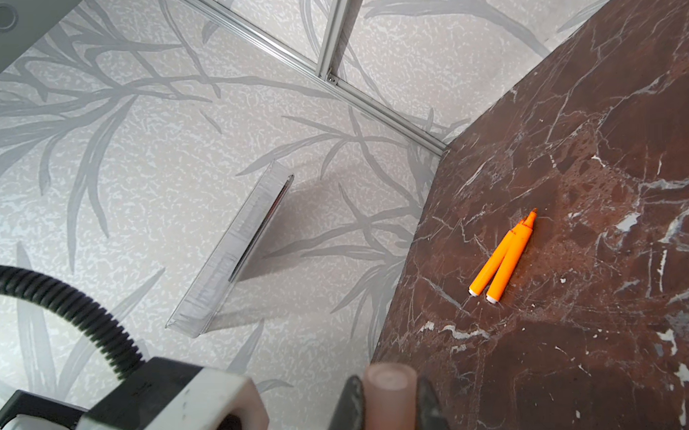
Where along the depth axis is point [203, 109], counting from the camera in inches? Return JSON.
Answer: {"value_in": 33.2}
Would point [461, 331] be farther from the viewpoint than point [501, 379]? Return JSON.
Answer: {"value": true}
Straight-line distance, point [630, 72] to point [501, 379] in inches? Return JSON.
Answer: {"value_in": 14.0}
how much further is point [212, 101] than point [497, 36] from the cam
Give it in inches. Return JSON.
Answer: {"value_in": 9.7}
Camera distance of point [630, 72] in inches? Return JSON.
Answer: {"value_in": 13.4}
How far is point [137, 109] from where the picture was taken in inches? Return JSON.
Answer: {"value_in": 31.9}
